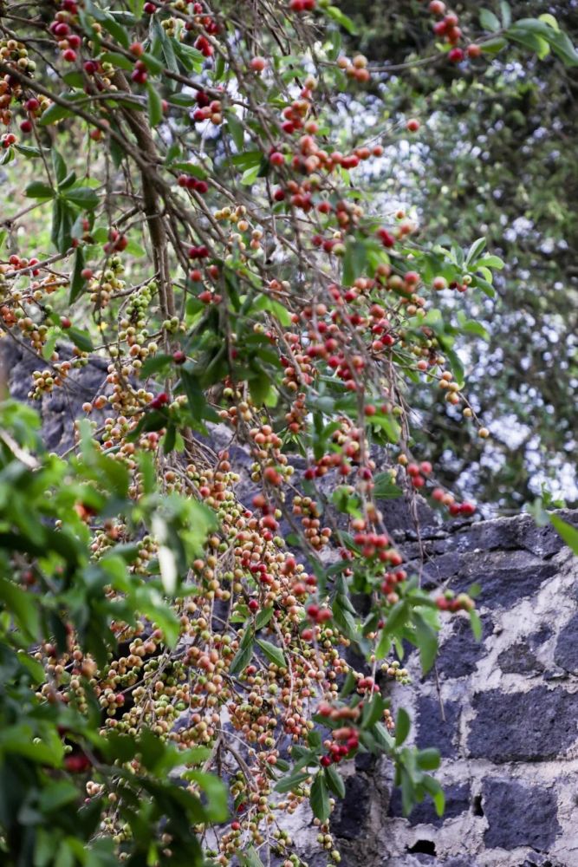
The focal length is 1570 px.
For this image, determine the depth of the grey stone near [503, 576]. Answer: 3.13 m
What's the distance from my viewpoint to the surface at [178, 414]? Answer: 2.47 m
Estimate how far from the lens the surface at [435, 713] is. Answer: 3.12 m
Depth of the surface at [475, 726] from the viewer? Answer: 3.05 m
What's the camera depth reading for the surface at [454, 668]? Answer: 3.13 m
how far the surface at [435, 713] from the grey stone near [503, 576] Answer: 0.30 m
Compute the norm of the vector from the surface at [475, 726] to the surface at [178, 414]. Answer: 0.99 m
